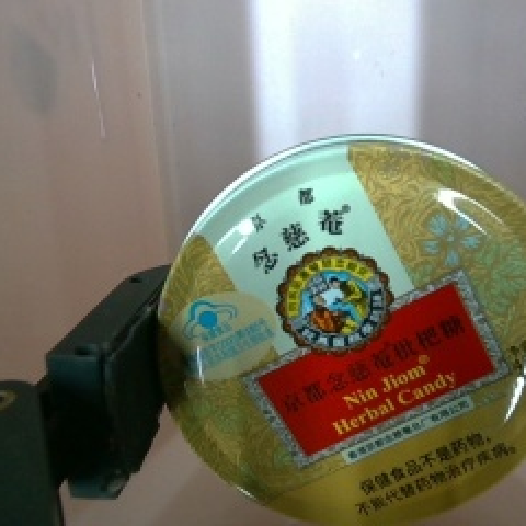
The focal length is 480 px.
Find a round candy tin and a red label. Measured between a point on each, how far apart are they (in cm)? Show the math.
Round candy tin: at (367, 301), depth ≈ 6.6 cm
Red label: at (336, 395), depth ≈ 7.0 cm
Offset across the image ≈ 1.5 cm
Depth offset = 7.0 − 6.6 = 0.4 cm
Straight-line distance = √(offset across the image² + depth offset²) = √(1.5² + 0.4²) = 1.6 cm
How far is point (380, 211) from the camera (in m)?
0.063
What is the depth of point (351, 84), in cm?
16.1
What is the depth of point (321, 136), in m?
0.165
